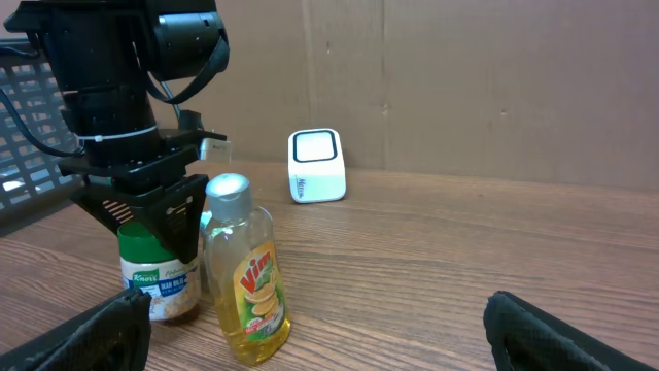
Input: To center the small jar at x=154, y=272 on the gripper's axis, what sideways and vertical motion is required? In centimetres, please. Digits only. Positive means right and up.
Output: (-15.1, -11.9)
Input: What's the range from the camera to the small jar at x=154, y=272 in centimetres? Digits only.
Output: 29.0
